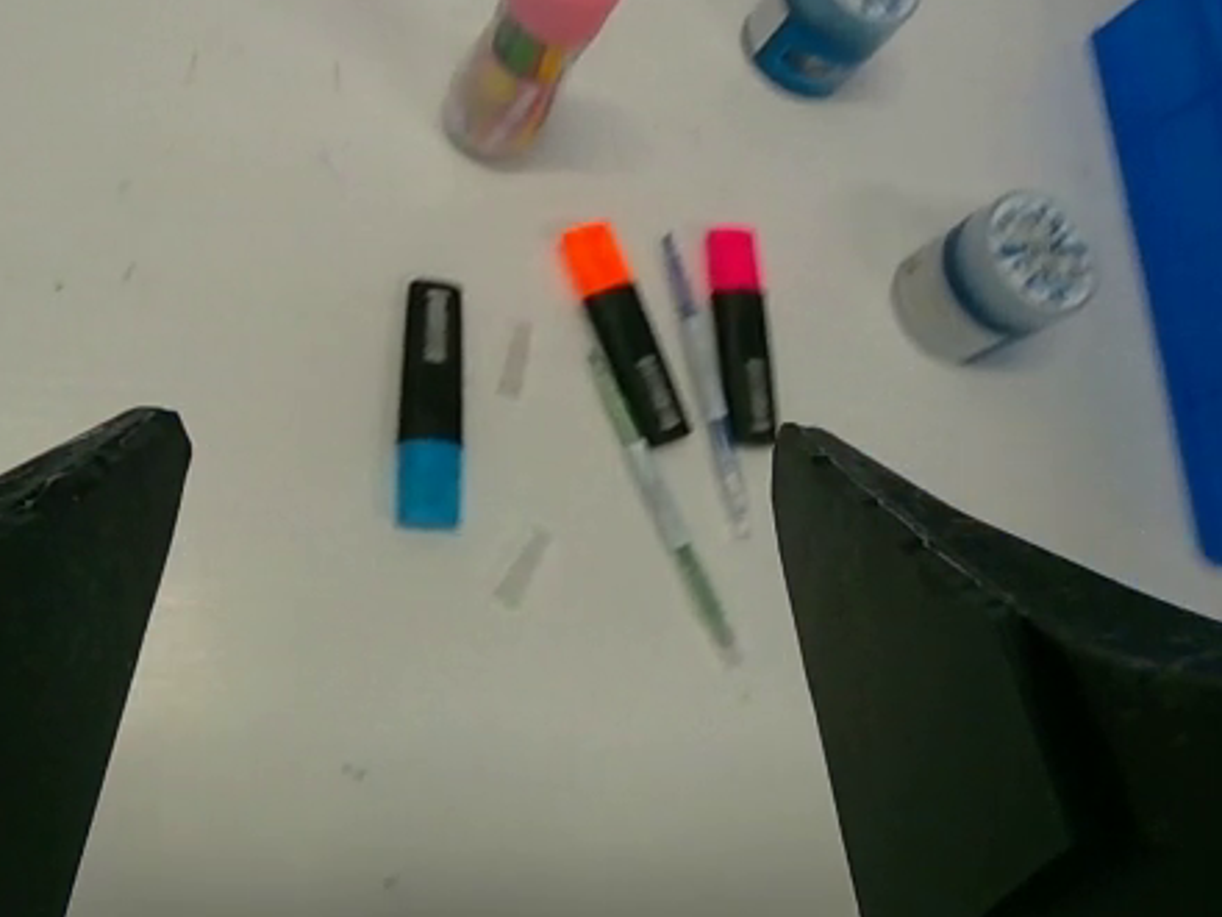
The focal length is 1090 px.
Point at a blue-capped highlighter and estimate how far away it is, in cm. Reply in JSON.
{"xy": [426, 504], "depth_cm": 42.8}
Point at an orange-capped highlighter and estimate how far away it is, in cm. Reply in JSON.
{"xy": [592, 257], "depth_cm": 49.2}
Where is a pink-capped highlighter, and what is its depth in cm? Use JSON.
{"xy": [734, 276], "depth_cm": 51.2}
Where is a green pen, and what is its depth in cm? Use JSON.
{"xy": [642, 465], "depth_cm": 47.4}
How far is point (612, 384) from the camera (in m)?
0.486
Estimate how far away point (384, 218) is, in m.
0.484
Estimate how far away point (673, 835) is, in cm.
42.4
